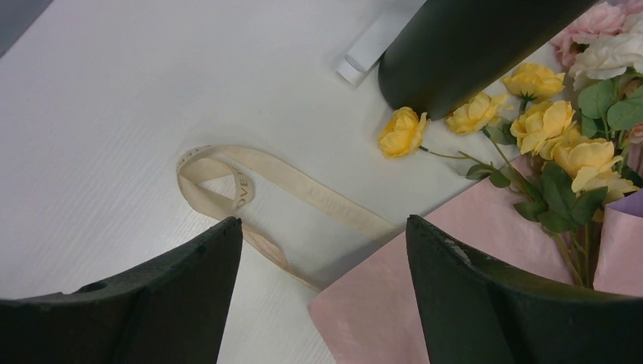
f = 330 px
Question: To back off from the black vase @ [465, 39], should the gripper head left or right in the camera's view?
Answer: left

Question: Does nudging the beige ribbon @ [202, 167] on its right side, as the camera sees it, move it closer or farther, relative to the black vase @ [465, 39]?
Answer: farther

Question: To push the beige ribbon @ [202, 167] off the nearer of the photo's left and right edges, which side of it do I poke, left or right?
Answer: right

